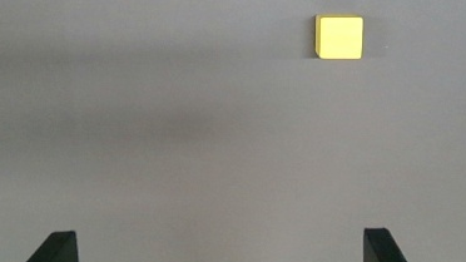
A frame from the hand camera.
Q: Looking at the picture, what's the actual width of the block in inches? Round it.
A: 2 in
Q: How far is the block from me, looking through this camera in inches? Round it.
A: 23 in
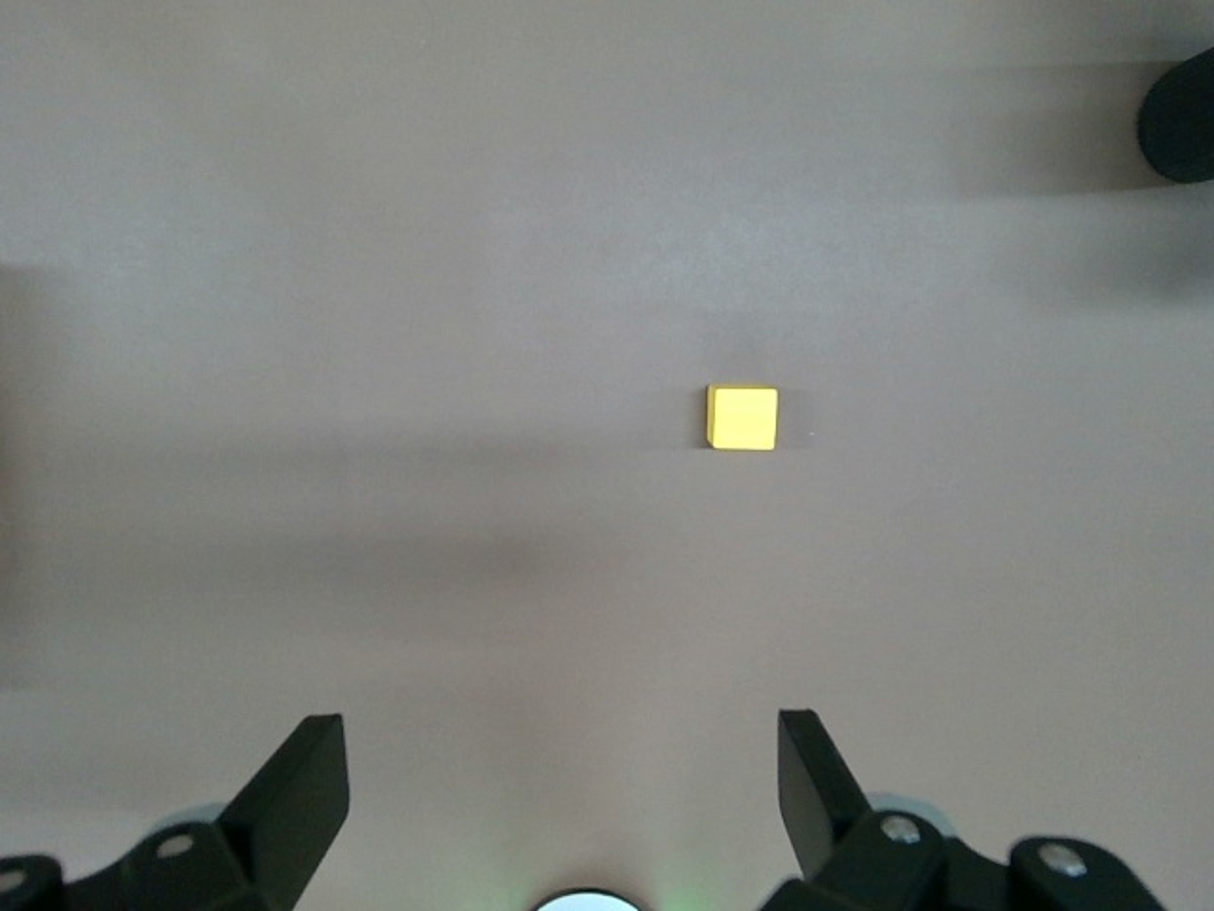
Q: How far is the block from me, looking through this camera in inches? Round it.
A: 23 in
